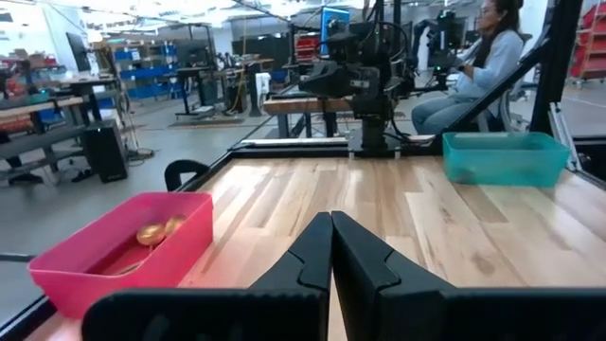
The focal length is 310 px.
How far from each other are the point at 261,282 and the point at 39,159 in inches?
177.71

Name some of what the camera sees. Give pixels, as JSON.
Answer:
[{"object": "person", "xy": [478, 65]}]

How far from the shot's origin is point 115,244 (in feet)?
1.37

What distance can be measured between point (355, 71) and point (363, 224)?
28.4 centimetres

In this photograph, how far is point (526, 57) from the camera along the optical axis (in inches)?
24.40

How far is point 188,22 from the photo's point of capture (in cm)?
491.7

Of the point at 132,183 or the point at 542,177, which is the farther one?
the point at 132,183

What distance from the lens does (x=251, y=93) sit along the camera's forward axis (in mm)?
5224

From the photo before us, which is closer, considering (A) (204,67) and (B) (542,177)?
(B) (542,177)

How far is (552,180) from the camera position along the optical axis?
0.52 metres

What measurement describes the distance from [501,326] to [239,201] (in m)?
0.55

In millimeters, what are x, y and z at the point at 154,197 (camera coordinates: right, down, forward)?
(-226, 36, 460)

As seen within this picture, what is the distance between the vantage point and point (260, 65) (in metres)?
5.01

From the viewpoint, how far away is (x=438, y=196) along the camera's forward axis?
20.57 inches

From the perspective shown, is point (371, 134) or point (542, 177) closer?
point (542, 177)

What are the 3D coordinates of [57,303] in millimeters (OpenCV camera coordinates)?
(-257, 135, 314)

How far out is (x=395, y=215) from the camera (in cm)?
47.6

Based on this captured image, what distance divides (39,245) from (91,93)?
235.3cm
